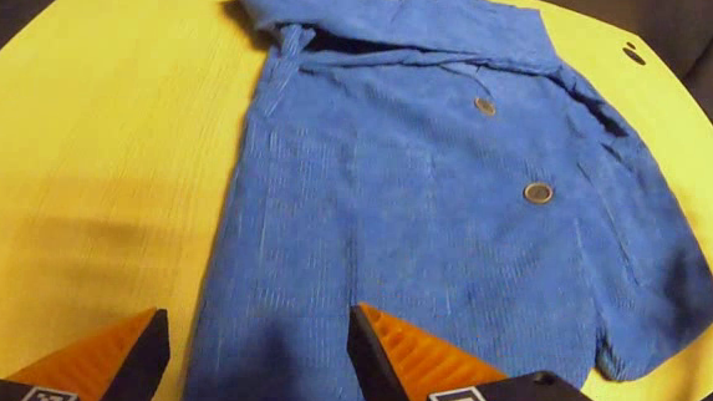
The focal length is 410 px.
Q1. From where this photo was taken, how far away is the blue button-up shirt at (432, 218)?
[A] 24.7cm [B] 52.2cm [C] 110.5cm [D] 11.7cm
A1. [A]

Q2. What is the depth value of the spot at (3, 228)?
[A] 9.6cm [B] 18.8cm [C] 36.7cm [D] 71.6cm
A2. [B]

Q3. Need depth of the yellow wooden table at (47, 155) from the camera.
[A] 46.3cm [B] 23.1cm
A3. [B]

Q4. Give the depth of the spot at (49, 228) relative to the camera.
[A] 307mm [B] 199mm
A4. [B]

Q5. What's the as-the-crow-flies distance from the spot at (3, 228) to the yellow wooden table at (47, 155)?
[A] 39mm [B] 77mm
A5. [B]

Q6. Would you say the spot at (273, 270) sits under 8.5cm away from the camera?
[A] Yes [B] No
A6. [B]

